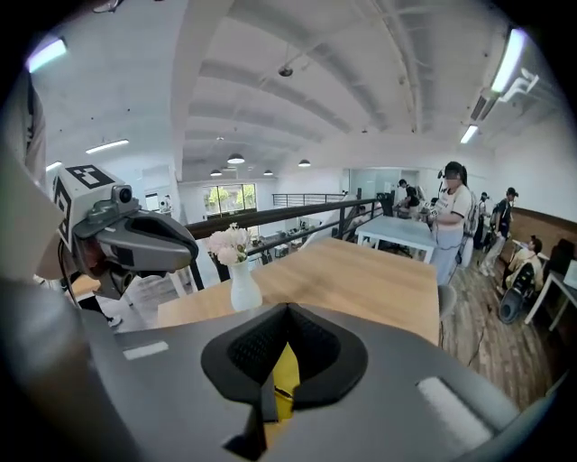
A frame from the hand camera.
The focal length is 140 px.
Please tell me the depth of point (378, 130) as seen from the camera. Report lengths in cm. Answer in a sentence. Point (378, 130) lies at roughly 388.6 cm from the camera.
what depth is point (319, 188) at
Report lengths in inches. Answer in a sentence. Relative to the camera, point (319, 188) sits at a depth of 263.2 in.
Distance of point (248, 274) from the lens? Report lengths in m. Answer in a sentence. Along the camera's viewing axis, point (248, 274) is 0.402 m out.
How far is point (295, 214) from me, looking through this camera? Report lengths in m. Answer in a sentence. From where the picture was taken, point (295, 214) is about 1.035 m away.
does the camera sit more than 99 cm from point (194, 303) No.
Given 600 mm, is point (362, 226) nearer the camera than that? No.
